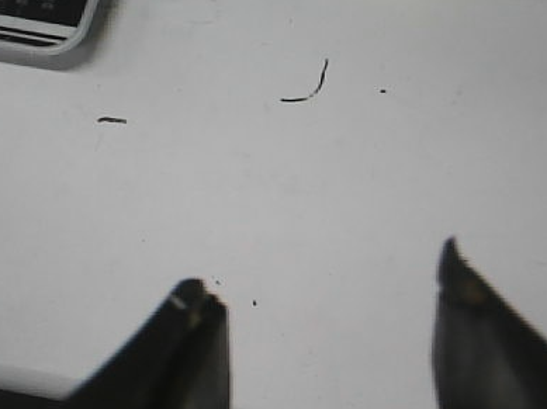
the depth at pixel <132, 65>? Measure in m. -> 0.390 m
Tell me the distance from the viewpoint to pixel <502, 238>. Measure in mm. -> 346 mm
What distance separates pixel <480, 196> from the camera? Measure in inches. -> 13.9 in
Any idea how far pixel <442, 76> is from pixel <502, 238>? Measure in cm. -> 9.5 cm
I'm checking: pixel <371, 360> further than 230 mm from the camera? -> Yes
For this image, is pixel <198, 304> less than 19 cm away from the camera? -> Yes
